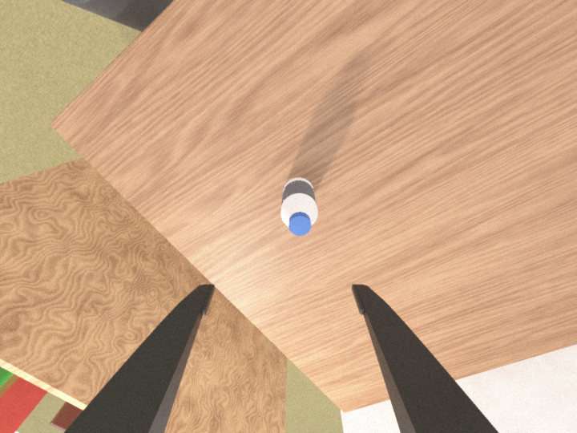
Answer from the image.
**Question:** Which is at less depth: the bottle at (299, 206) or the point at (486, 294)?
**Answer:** the bottle at (299, 206)

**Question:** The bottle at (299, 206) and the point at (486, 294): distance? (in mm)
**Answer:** 499mm

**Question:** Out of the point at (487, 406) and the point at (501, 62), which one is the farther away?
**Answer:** the point at (487, 406)

